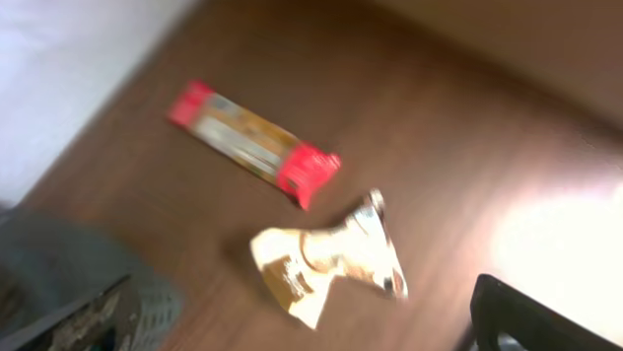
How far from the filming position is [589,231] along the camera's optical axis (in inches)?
18.02

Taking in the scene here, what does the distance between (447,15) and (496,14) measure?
0.254ft

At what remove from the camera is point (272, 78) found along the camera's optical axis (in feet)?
1.907

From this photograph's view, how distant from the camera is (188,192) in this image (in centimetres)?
54.5

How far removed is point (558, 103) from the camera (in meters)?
0.509

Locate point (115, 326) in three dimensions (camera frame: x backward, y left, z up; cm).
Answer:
(-7.6, 4.7, -3.7)

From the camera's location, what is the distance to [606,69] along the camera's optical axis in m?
0.447

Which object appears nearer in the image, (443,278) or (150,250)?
(443,278)

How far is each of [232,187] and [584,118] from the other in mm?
571

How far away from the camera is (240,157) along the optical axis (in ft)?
1.713

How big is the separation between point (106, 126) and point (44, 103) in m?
0.099

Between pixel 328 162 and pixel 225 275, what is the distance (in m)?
0.243

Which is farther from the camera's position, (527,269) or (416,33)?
(416,33)

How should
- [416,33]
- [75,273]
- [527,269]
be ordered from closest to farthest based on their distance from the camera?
[527,269]
[75,273]
[416,33]

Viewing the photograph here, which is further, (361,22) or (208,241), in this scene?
(361,22)

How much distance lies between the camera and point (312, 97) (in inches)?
22.11

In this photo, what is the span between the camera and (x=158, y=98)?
1.972ft

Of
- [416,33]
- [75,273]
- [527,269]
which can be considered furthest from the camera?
[416,33]

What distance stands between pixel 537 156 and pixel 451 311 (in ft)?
0.888

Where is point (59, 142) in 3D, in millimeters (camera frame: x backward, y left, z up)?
(-584, 468, 61)

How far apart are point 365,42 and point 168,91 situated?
37.9cm

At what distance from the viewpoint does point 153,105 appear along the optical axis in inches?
23.56

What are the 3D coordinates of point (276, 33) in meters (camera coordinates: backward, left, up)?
(-0.605, 0.067, 0.271)
